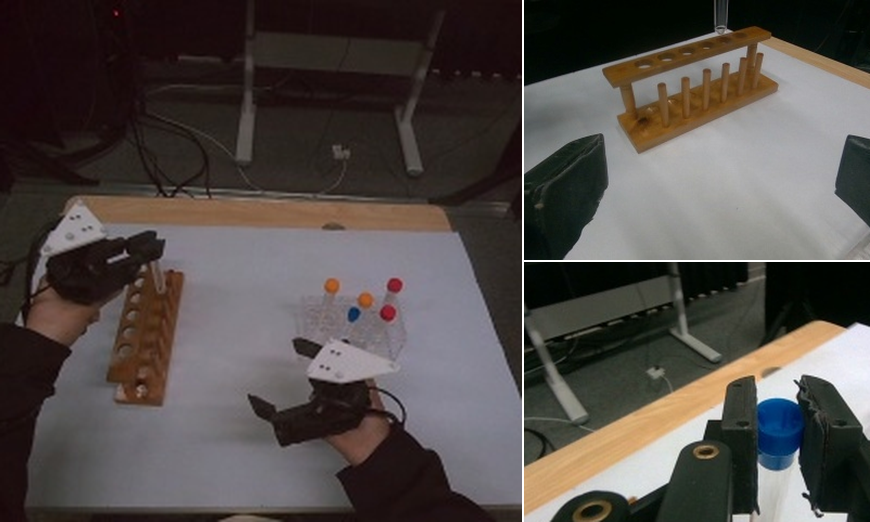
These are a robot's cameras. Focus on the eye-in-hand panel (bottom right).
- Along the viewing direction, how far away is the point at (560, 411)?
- approx. 154.8 centimeters
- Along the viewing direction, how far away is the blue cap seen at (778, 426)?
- approx. 8.7 centimeters
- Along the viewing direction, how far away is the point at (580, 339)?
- approx. 213.5 centimeters
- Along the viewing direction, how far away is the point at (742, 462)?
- approx. 7.5 centimeters
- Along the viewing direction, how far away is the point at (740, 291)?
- approx. 260.8 centimeters
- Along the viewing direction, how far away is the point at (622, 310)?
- approx. 175.7 centimeters
